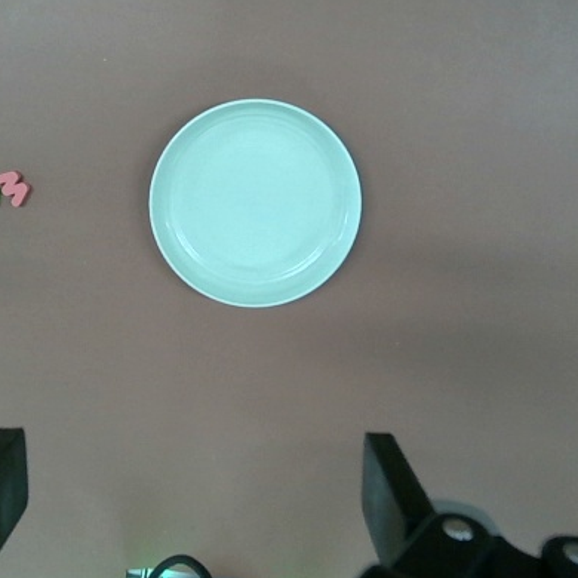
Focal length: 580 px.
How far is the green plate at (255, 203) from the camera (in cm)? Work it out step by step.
True size ≈ 19.8 cm
Edge pixels: (148, 203), (360, 203)
Size in the image = 360 - 148 = 212 px
Distance = focal length · true size / size in the image = 580 · 19.8 / 212 = 54.2 cm
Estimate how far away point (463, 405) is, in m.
0.61
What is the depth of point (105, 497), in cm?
65.0
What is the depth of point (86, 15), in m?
0.52
